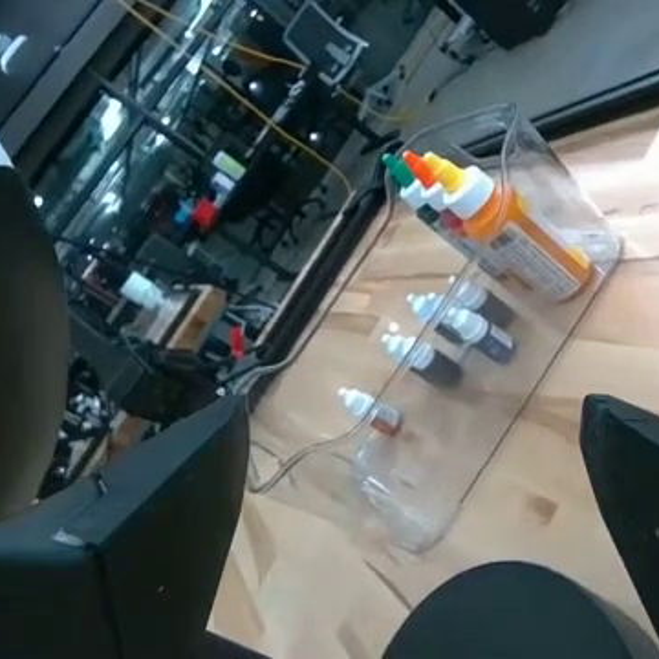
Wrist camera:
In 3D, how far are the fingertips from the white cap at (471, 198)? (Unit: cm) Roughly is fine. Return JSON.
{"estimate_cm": 26}
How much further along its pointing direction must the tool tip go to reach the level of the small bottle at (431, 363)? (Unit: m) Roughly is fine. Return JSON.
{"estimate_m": 0.26}
